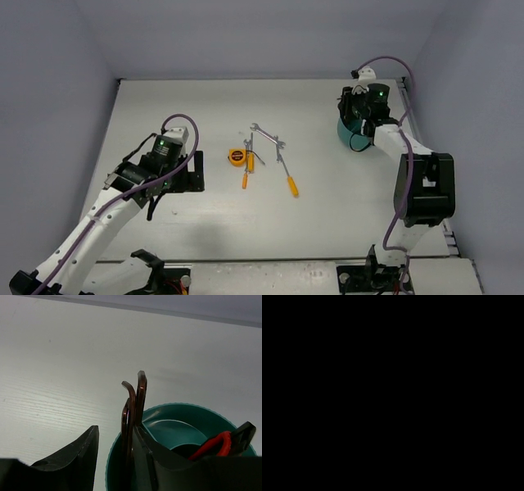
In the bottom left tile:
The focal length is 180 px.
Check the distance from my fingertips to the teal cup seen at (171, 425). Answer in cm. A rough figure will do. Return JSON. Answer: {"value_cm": 11}
